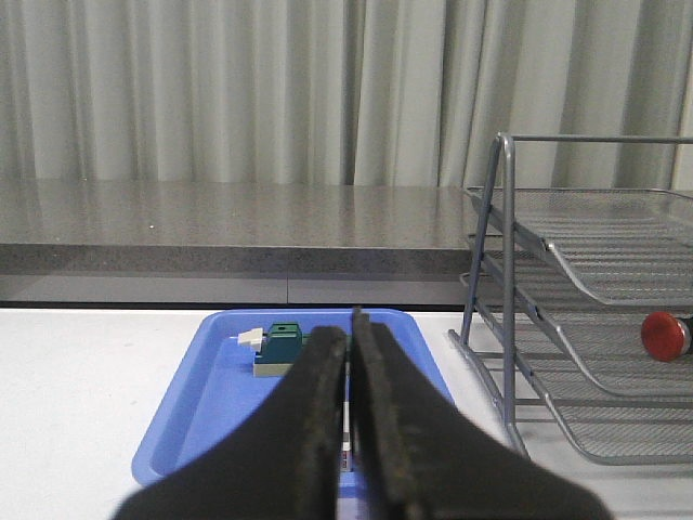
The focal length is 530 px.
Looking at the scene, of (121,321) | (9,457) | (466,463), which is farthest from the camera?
(121,321)

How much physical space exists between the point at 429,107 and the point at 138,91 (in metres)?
0.643

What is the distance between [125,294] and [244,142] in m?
0.540

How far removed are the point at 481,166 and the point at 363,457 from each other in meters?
1.199

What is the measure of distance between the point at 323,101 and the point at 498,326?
30.86 inches

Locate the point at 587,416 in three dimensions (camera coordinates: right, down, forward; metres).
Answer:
(0.225, 0.168, 0.507)

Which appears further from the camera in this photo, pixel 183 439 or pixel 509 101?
pixel 509 101

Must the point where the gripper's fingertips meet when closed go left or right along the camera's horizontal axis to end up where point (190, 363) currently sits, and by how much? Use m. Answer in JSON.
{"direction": "left", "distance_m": 0.159}

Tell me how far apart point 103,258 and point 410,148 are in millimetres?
718

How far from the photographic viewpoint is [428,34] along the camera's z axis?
1139 millimetres

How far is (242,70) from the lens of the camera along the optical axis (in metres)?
1.153

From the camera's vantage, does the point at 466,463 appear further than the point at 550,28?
No

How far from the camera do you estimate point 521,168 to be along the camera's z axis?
1.286 metres

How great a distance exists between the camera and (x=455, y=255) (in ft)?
2.398

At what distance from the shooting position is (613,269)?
1.708 ft

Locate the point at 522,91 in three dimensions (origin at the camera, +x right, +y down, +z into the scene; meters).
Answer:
(0.388, -0.326, 1.195)

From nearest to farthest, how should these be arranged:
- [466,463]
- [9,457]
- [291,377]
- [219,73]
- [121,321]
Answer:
[466,463] < [291,377] < [9,457] < [121,321] < [219,73]

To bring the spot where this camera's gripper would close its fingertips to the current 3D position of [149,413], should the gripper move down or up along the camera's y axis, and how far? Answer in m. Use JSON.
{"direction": "down", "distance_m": 0.131}

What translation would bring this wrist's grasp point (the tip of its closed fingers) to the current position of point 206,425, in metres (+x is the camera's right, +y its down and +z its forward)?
(-0.128, 0.136, 0.370)

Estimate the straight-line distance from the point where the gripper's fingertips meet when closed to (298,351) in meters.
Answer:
0.459

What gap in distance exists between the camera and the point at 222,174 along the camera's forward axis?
118.3 cm

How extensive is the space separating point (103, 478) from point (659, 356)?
0.444 metres

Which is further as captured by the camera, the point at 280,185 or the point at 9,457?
the point at 280,185

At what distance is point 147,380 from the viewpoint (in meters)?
0.560

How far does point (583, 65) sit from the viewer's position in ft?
3.913

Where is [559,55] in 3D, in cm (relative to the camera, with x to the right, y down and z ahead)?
(45.0, -38.8, 114.7)

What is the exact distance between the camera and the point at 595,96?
1.200 meters
